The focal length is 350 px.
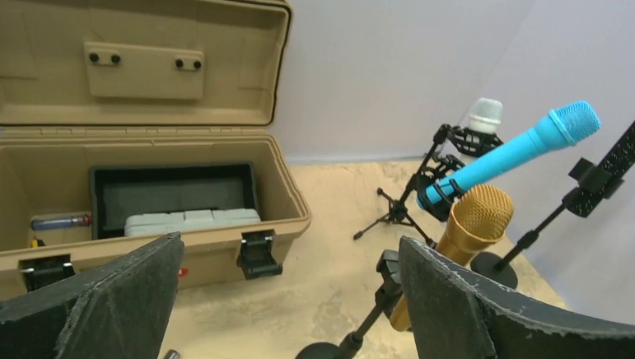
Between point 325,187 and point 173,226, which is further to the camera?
point 325,187

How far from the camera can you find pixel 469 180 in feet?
1.575

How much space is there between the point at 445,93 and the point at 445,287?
0.973 meters

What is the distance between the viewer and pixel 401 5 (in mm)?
744

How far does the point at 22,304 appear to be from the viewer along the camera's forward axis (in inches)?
2.90

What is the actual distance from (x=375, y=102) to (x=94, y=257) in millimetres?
710

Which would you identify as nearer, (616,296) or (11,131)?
(11,131)

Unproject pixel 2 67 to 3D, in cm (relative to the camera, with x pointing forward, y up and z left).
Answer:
(49.4, 16.0, 45.1)

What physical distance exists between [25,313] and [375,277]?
70.3cm

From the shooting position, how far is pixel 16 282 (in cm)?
40.6

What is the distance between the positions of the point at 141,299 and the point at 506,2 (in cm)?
99.8

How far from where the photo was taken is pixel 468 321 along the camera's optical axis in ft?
0.281

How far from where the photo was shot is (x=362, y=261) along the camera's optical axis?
747 mm

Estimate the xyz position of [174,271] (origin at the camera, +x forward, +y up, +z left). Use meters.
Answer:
(0.134, -0.035, 0.055)

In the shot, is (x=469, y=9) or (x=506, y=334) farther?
(x=469, y=9)

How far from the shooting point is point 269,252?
53.9 centimetres

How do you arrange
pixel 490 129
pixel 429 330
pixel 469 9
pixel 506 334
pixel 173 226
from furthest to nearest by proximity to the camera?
pixel 469 9, pixel 490 129, pixel 173 226, pixel 429 330, pixel 506 334

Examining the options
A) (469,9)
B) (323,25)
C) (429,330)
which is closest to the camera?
(429,330)

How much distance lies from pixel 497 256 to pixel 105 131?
33.91 inches

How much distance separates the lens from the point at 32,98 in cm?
53.3

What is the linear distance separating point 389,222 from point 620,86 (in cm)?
54.9

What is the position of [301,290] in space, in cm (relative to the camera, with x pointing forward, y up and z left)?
(65.7, -20.7, 3.1)

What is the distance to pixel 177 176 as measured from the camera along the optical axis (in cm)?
64.8
